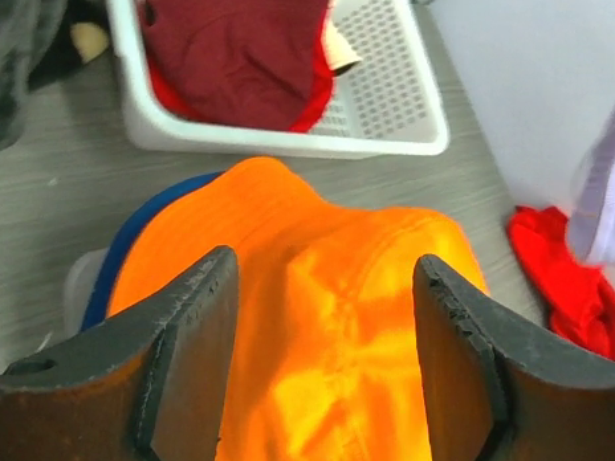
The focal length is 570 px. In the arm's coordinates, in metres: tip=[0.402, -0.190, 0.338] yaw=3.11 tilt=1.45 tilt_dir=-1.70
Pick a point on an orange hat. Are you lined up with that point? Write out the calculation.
Orange hat: pixel (326, 376)
Going straight down, the gripper lands at: (26, 426)
Error right in the image ~ 0.067 m
Error up in the image ~ -0.003 m
Image right, in the arm's axes = (cos(yaw), sin(yaw)) = (cos(3.11), sin(3.11)) = (-1.000, 0.032)
Image up, in the arm's axes = (-sin(yaw), cos(yaw)) = (-0.032, -1.000)
Move = error right * image right + error up * image up = 0.067 * (-1.000, 0.032) + (-0.003) * (-0.032, -1.000) = (-0.067, 0.005) m
Target = tip + move = (0.402, -0.190) + (-0.067, 0.005) = (0.335, -0.185) m
Distance to move = sqrt((-0.067)**2 + 0.005**2) = 0.067 m
Lined up (within 0.02 m)? 0.067 >= 0.02, so no
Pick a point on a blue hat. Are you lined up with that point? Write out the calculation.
Blue hat: pixel (119, 249)
Going straight down, the gripper lands at: (26, 426)
Error right in the image ~ 0.001 m
Error up in the image ~ 0.076 m
Image right, in the arm's axes = (cos(yaw), sin(yaw)) = (cos(3.11), sin(3.11)) = (-1.000, 0.032)
Image up, in the arm's axes = (-sin(yaw), cos(yaw)) = (-0.032, -1.000)
Move = error right * image right + error up * image up = 0.001 * (-1.000, 0.032) + 0.076 * (-0.032, -1.000) = (-0.003, -0.076) m
Target = tip + move = (0.402, -0.190) + (-0.003, -0.076) = (0.399, -0.266) m
Distance to move = sqrt((-0.003)**2 + (-0.076)**2) = 0.076 m
Lined up (within 0.02 m)? 0.076 >= 0.02, so no
